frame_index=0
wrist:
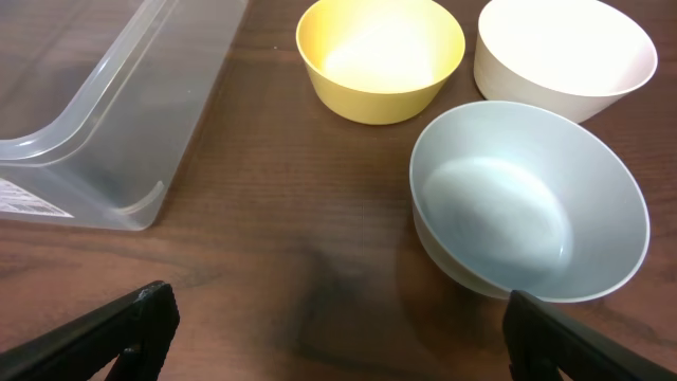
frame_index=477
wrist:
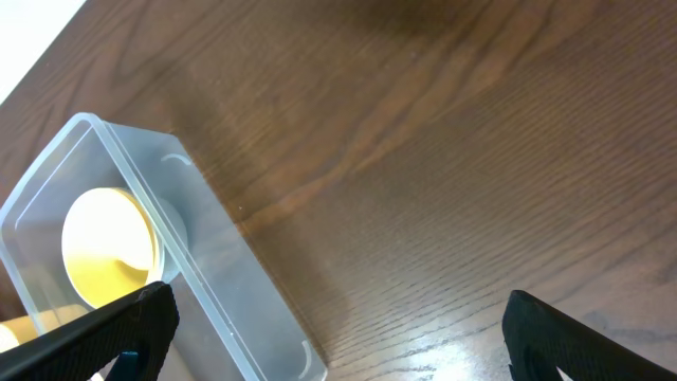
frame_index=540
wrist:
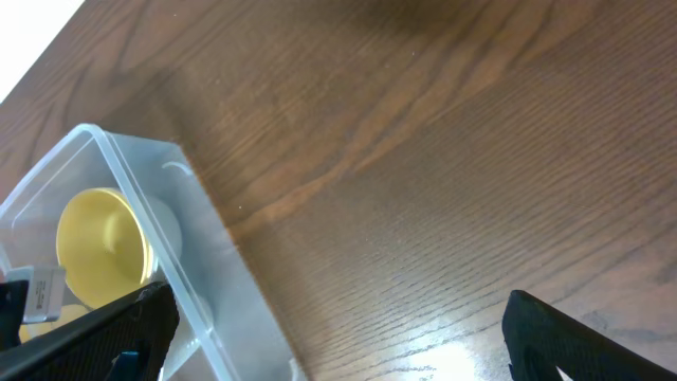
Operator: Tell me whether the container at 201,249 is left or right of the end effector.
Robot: Left!
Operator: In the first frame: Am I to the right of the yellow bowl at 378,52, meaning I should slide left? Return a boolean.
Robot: false
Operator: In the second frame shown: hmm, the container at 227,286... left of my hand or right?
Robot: My answer: left.
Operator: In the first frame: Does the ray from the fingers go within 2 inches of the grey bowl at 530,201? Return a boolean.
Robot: false
